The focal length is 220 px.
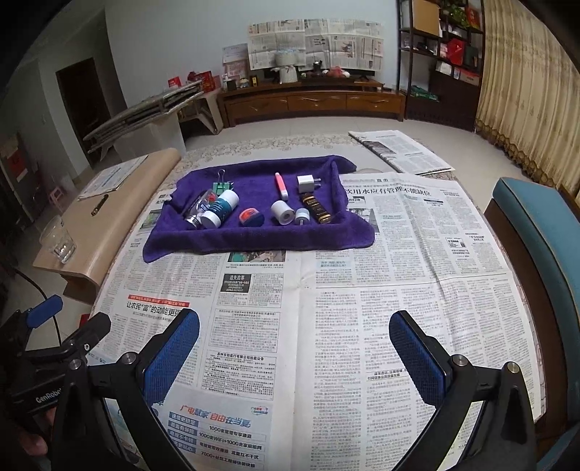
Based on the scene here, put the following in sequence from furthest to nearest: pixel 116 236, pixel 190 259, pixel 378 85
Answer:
pixel 378 85 → pixel 116 236 → pixel 190 259

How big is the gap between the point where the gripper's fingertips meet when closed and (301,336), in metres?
0.133

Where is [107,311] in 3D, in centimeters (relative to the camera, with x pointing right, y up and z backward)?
(-32.6, -11.1, -27.6)

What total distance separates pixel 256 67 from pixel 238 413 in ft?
7.743

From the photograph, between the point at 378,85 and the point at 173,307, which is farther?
the point at 378,85

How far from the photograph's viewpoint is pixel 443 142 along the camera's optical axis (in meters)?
1.513

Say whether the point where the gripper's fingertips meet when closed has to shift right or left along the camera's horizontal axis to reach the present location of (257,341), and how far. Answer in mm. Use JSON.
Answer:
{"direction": "left", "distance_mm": 45}

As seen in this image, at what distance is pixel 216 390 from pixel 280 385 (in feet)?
0.243

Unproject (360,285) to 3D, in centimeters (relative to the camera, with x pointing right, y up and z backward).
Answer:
(8.6, -4.9, -28.0)

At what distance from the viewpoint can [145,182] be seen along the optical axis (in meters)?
0.476

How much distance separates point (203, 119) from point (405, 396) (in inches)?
92.59

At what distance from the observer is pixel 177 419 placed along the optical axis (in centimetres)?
17.8

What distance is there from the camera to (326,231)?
30.4 centimetres

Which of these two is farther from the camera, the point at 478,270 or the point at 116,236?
the point at 116,236

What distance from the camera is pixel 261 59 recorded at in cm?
152.1

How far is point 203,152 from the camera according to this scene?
0.621 m

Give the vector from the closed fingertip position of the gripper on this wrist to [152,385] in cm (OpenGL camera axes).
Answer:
(-5.2, -1.3, 7.3)

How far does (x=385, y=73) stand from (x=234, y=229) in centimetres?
256.0

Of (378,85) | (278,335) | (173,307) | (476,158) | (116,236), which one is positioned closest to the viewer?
(278,335)

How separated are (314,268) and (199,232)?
0.180m

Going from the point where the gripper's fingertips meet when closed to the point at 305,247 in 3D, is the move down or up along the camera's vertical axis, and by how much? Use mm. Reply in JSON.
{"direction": "up", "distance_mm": 36}

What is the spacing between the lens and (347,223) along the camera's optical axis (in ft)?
0.995

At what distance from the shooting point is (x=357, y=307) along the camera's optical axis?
0.261 m

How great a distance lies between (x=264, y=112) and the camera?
1850 millimetres

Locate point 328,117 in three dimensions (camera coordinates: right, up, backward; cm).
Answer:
(32.8, 125.5, -187.5)

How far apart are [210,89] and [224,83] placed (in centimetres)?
15.8

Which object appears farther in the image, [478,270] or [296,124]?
[296,124]
